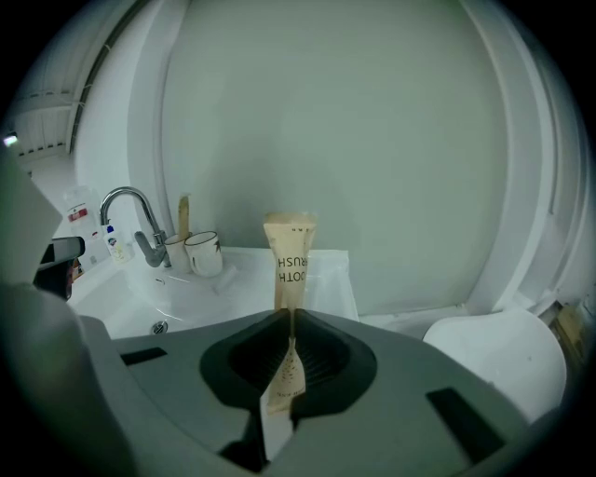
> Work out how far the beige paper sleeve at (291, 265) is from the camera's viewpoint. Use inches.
I'd estimate 4.5 inches.
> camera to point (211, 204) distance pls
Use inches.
Approximately 18.7 inches.
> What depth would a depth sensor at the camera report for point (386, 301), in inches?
Estimated at 19.9 inches.
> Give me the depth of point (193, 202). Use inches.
It's 19.1 inches away.
